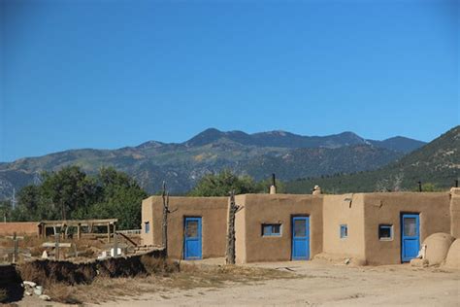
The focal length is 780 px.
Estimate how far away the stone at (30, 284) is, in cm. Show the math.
Edge pixels: (22, 283), (36, 285)
Actual span ≈ 31.7 cm
Apparent span = √((36 − 22)² + (285 − 283)²) = 14 px
Depth = focal length × actual span / apparent span = 780 × 31.7 / 14 = 1766.1 cm
